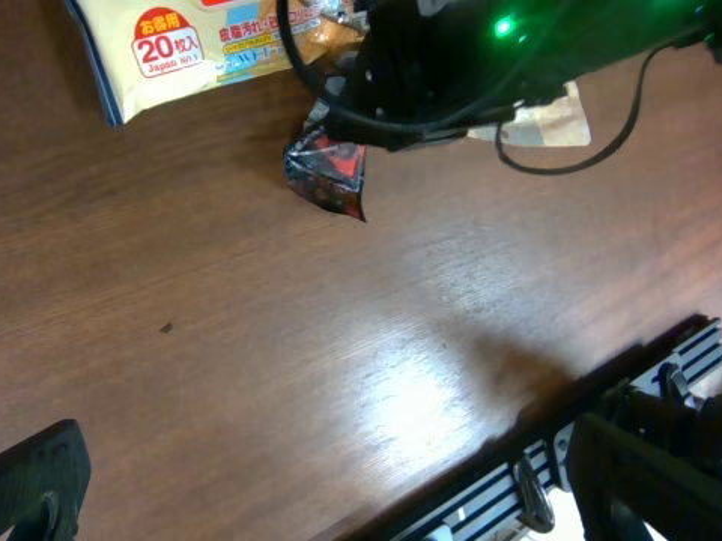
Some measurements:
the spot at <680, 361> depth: 56.2 cm
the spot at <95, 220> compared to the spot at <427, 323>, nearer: the spot at <95, 220>
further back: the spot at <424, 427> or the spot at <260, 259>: the spot at <424, 427>
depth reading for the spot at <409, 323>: 41.2 cm
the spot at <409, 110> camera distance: 23.5 cm
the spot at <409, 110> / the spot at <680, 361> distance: 49.9 cm
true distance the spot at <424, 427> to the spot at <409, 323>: 9.5 cm
